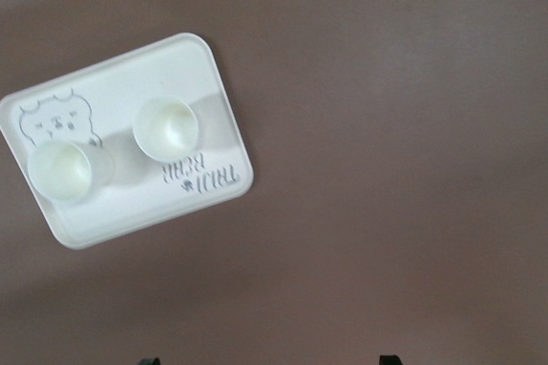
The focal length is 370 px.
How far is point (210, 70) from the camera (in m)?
0.490
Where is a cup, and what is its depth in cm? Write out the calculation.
Pixel: (166, 127)
Endpoints: (133, 130), (199, 130)
Apparent size = 199 - 133 = 66 px
Actual size: about 8.5 cm
Distance from the camera = focal length * actual size / apparent size = 370 * 8.5 / 66 = 47.7 cm
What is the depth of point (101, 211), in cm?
53.7
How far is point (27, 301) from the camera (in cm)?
57.6
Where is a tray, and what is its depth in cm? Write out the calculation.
Pixel: (88, 106)
Endpoints: (96, 64), (154, 224)
Apparent size = sqrt((154 - 96)^2 + (224 - 64)^2) = 170 px
Actual size: about 22.7 cm
Distance from the camera = focal length * actual size / apparent size = 370 * 22.7 / 170 = 49.4 cm
